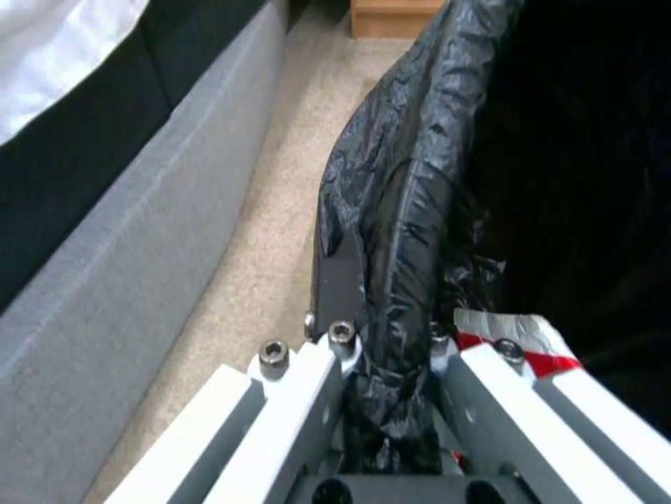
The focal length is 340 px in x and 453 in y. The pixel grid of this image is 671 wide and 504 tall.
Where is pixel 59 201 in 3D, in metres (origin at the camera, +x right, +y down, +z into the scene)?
(-0.261, -0.035, 0.322)

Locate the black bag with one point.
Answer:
(406,210)

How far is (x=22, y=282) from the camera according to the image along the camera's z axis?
0.300m

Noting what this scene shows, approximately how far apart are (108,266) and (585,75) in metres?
0.410

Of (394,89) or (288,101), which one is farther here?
(288,101)

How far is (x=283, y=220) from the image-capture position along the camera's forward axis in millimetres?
605

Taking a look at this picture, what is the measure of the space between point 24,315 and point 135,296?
0.107 meters

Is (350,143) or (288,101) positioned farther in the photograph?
(288,101)

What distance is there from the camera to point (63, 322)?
31.3cm

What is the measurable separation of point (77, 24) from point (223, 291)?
0.318 metres

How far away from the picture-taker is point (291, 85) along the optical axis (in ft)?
2.890

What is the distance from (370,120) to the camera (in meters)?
0.127

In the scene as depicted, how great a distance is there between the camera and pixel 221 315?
50.1cm

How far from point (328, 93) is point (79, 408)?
0.690 m

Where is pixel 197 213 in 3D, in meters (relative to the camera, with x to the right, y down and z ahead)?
(-0.195, -0.040, 0.487)

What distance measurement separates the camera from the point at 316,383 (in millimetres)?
79

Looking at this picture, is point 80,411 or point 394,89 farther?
point 80,411

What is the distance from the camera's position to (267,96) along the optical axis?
74.8 cm
